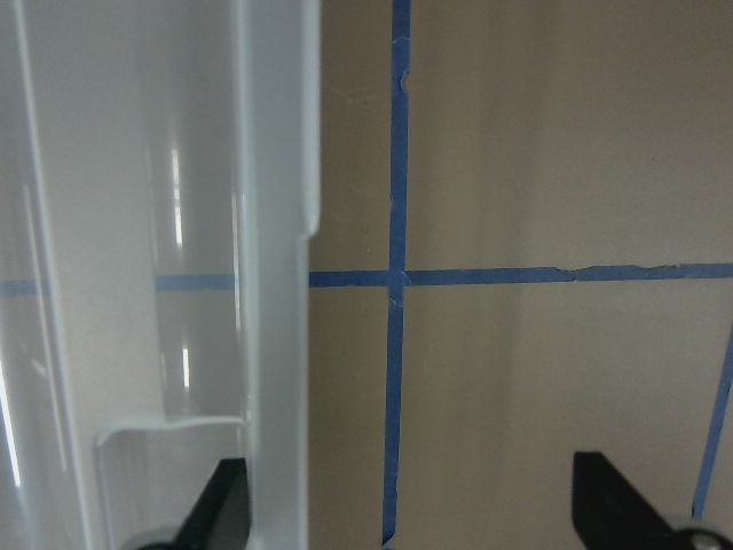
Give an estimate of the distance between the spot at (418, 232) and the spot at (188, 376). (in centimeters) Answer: Just about 16.9cm.
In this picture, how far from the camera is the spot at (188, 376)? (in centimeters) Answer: Roughly 33.3cm.
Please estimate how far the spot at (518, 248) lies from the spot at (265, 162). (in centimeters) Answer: It comes to 16.2cm.
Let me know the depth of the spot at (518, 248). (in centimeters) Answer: Estimated at 33.3cm.
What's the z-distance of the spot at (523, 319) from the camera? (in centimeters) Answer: The spot at (523, 319) sits about 34.7cm away.
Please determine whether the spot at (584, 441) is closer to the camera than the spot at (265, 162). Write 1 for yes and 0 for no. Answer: 0
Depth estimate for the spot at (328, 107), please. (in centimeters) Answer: About 29.7cm.
